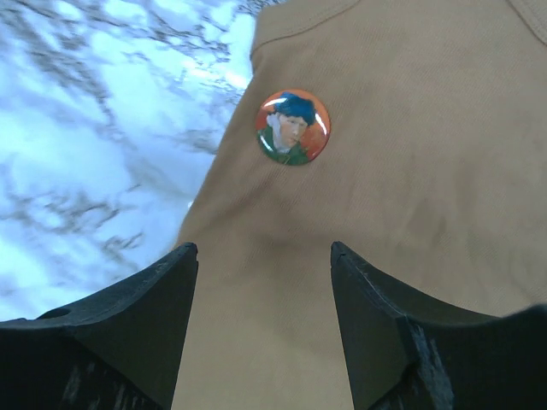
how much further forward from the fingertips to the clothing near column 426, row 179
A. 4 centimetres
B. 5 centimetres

B

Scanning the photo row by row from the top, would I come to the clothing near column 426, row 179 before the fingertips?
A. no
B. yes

B

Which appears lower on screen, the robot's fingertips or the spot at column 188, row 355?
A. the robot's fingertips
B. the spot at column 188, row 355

B

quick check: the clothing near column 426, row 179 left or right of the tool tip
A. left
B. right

B

